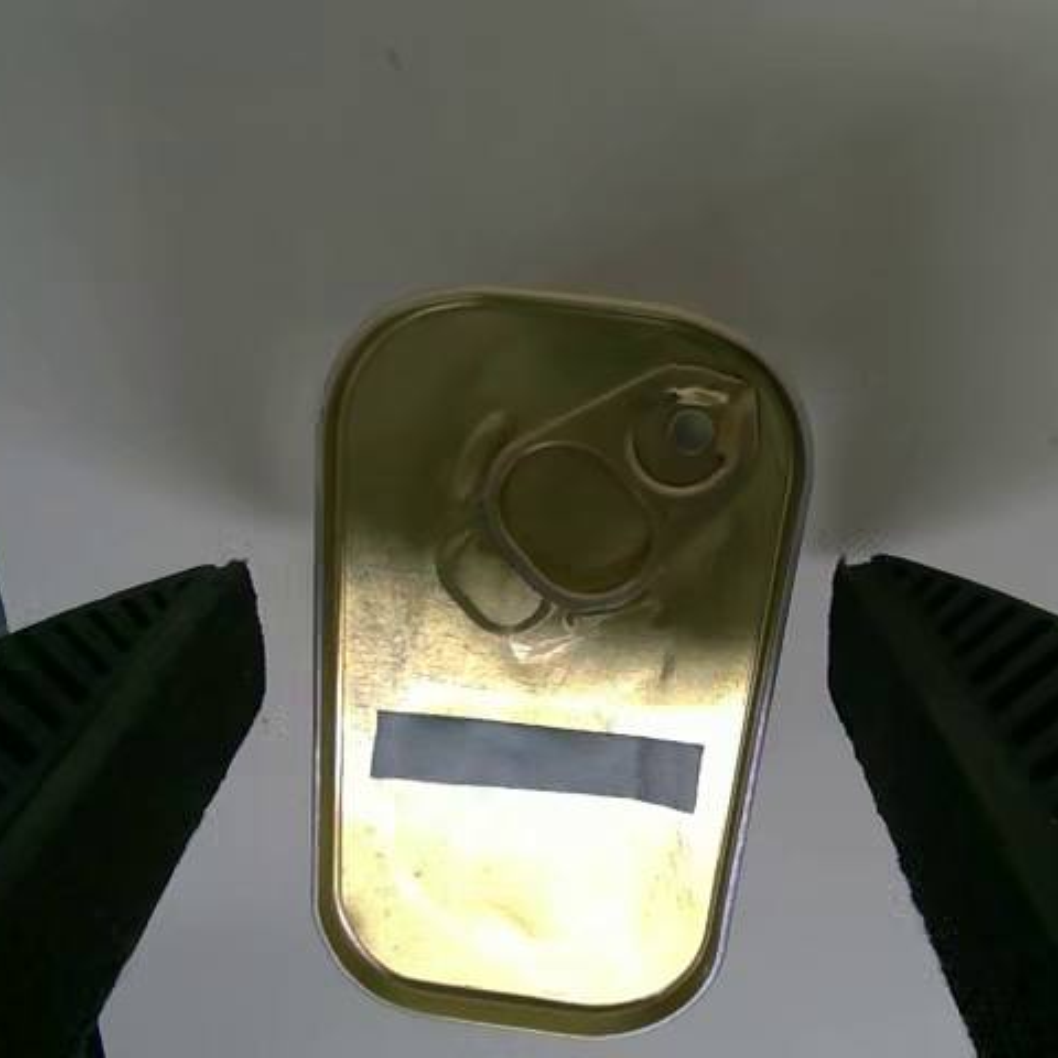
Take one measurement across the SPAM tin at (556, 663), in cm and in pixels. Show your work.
Actual span ~ 5.8 cm
Endpoints: (316, 631), (771, 692)
Apparent span = sqrt((771 - 316)**2 + (692 - 631)**2) = 459 px
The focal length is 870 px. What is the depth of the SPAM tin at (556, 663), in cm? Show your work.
Distance = focal length * actual span / apparent span = 870 * 5.8 / 459 = 11.0 cm
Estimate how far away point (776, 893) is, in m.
0.173
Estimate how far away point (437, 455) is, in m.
0.102
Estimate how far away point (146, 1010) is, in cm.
19.4
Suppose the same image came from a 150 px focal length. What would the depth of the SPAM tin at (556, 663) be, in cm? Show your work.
Distance = focal length * actual span / apparent span = 150 * 5.8 / 459 = 1.9 cm
